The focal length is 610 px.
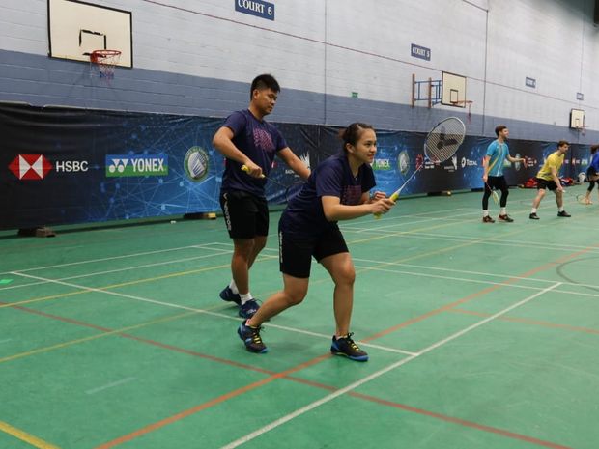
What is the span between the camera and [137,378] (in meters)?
3.93

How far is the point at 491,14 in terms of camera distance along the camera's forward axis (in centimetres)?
2731

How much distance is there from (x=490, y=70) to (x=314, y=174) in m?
26.2

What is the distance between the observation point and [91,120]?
11827mm

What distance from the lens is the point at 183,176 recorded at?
13.6 m

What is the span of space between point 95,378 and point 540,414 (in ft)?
8.92

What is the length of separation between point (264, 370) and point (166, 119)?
1006cm

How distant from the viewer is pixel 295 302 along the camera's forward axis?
14.1ft

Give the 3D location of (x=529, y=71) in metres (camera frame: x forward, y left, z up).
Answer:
(31.34, -11.97, 7.93)

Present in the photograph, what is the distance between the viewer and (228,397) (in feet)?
11.8

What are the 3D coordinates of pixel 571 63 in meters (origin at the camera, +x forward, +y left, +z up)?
(35.85, -16.17, 9.59)

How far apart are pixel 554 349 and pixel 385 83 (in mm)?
18428

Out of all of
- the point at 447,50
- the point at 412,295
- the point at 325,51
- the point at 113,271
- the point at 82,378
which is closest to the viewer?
the point at 82,378

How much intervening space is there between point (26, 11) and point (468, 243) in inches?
372

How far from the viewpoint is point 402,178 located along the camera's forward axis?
20.3 meters

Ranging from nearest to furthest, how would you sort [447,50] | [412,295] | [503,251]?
[412,295] → [503,251] → [447,50]

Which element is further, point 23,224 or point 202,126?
point 202,126

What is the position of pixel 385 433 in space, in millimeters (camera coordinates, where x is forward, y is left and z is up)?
(3101, -443, -1069)

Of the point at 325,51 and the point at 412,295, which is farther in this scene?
the point at 325,51

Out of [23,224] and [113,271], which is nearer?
[113,271]

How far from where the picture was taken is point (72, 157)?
11510mm

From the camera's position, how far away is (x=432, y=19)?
23.7 m

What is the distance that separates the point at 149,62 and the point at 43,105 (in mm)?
3016
